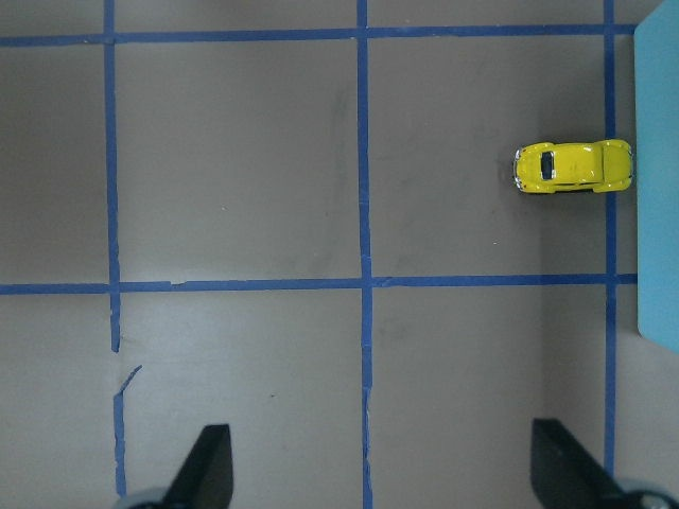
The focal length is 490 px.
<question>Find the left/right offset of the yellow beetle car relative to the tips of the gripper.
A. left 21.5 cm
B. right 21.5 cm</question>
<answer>B.</answer>
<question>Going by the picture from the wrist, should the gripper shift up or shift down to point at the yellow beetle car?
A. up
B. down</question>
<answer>A.</answer>
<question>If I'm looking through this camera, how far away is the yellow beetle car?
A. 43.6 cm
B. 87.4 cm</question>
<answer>A.</answer>
